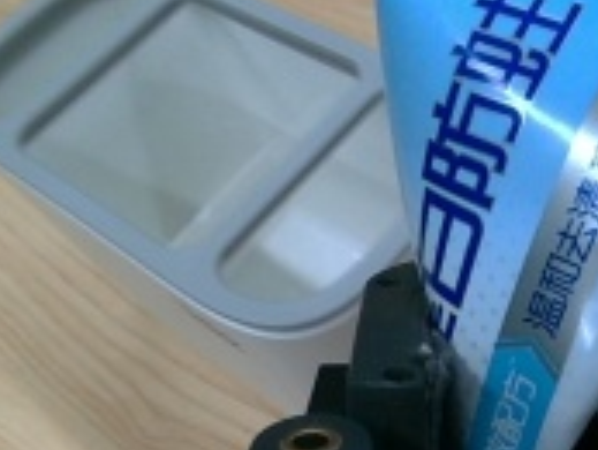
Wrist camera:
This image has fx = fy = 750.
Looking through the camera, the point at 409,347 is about 8 cm away.
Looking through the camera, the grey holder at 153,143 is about 23 cm away.
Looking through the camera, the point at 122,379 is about 30 cm away.
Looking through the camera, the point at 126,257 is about 18 cm away.
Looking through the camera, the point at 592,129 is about 7 cm away.
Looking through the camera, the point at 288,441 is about 7 cm away.
